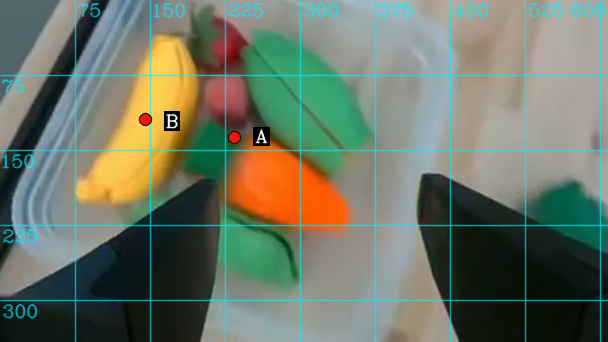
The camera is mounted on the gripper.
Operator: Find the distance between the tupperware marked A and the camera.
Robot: 26.4 cm
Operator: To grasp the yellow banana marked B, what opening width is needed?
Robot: 3.6 cm
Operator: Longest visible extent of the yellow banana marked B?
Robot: 8.9 cm
